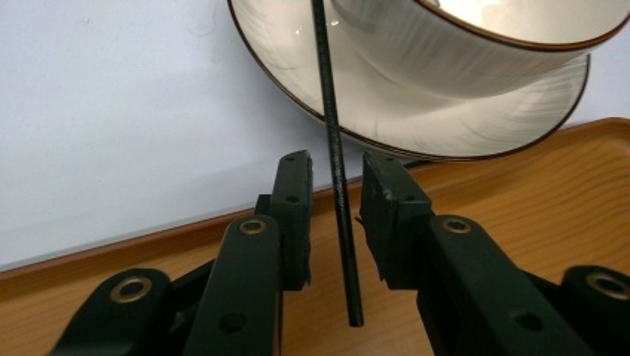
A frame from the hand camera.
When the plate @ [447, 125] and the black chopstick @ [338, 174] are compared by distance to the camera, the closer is the black chopstick.
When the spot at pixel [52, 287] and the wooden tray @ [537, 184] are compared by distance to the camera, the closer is the spot at pixel [52, 287].
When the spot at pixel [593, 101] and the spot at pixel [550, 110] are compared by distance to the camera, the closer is the spot at pixel [550, 110].
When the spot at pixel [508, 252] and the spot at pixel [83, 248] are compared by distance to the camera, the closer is the spot at pixel [83, 248].
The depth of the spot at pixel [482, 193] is 152 mm.
